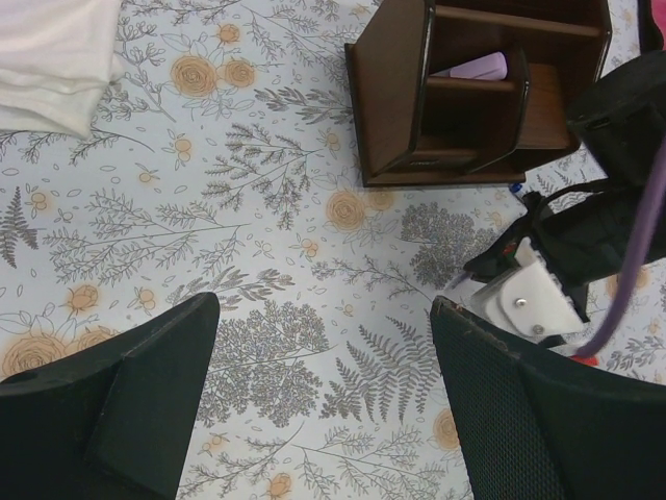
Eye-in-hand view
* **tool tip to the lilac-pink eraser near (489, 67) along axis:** 0.26 metres
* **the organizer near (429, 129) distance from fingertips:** 0.31 metres
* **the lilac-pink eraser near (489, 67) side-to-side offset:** 0.14 metres to the right
